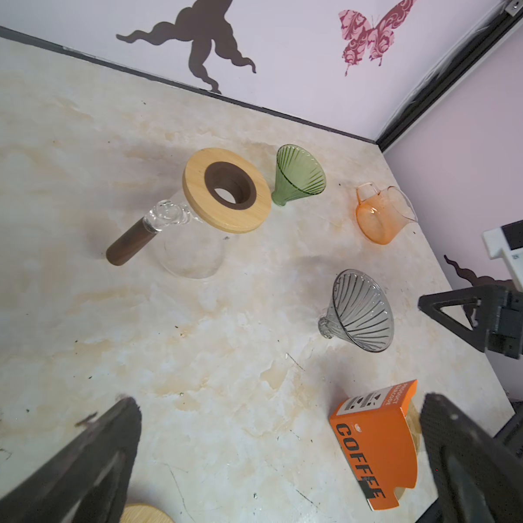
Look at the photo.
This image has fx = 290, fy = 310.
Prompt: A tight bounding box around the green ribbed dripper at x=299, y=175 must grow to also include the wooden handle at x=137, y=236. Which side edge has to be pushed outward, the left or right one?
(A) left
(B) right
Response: (A) left

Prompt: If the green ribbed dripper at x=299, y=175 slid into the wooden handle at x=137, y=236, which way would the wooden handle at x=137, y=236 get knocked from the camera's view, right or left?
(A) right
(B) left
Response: (B) left

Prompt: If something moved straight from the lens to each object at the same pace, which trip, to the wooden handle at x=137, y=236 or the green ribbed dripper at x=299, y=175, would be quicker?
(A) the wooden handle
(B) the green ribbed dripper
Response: (A) the wooden handle

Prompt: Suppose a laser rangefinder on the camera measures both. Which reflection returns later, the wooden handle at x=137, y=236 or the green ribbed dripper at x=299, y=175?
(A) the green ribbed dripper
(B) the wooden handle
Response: (A) the green ribbed dripper

